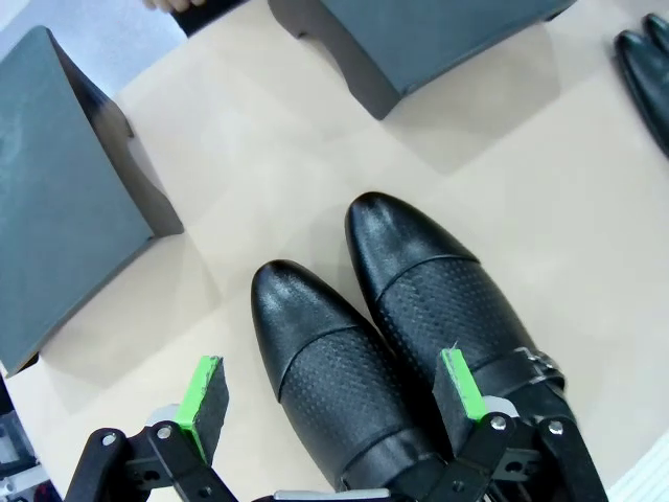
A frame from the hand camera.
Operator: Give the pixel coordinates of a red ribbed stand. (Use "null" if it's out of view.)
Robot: null
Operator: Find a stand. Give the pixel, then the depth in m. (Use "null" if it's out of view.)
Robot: (450,36), 0.229 meters
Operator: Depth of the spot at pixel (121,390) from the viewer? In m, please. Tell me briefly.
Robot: Approximately 0.289 meters.
